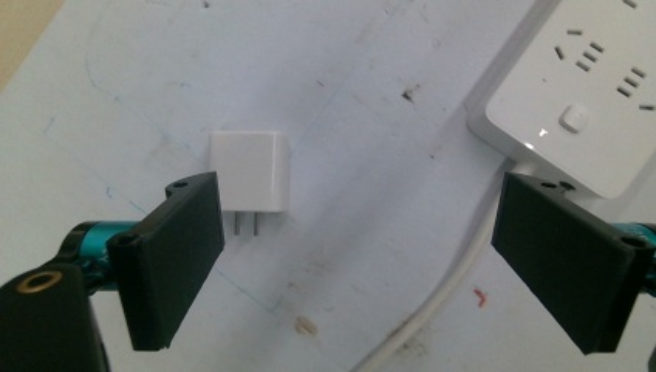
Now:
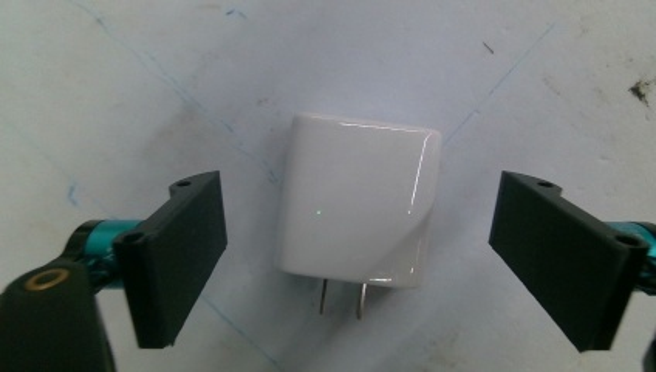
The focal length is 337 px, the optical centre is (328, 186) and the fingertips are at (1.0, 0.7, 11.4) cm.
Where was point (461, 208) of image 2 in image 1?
[315, 173]
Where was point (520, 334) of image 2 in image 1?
[359, 243]
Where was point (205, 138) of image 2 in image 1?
[174, 153]
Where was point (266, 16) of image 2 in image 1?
[201, 84]
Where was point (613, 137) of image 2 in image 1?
[397, 123]
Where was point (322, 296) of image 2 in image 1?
[235, 222]
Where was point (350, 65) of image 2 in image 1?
[246, 103]
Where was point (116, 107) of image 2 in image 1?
[128, 142]
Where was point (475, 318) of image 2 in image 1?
[331, 236]
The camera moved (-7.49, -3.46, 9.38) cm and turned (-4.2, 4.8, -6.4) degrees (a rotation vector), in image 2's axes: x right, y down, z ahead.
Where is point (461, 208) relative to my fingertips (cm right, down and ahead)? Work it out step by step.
Match in image 1: (315, 173)
Lens distortion: small
With the camera's turn undone = (315, 173) rotated by (4.2, -4.8, 6.4) degrees = (289, 145)
Shift in x = 289 - 461 = -172 px
Pixels from centre = 289 - 328 = -39 px
Depth = (focal length · move right - pixels from centre · move ahead) / shift = (337 · (-7.49) - (-39) · 9.38) / (-172) = (-2524.13 - (-365.82)) / (-172) = -2158.31 / (-172) = 12.5 cm
Right of the camera = (x - centre x) · depth / focal length = (461 - 328) · 12.5 / 337 = 4.9 cm
Down from the camera = (y - centre y) · depth / focal length = (208 - 186) · 12.5 / 337 = 0.8 cm
Offset = (right, down, depth) - fingertips = (4.9, 0.8, 12.5) - (1.0, 0.7, 11.4) = (3.9, 0.1, 1.1) cm
Between the fingers? maybe
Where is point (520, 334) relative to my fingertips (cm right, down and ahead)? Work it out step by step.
Match in image 1: (359, 243)
Lens distortion: small
With the camera's turn undone = (359, 243) rotated by (4.2, -4.8, 6.4) degrees = (325, 219)
Shift in x = 325 - 520 = -195 px
Pixels from centre = 325 - 328 = -3 px
Depth = (focal length · move right - pixels from centre · move ahead) / shift = (337 · (-7.49) - (-3) · 9.38) / (-195) = (-2524.13 - (-28.14)) / (-195) = -2495.99 / (-195) = 12.8 cm
Right of the camera = (x - centre x) · depth / focal length = (520 - 328) · 12.8 / 337 = 7.3 cm
Down from the camera = (y - centre y) · depth / focal length = (334 - 186) · 12.8 / 337 = 5.6 cm
Offset = (right, down, depth) - fingertips = (7.3, 5.6, 12.8) - (1.0, 0.7, 11.4) = (6.3, 4.9, 1.4) cm
Between the fingers? no
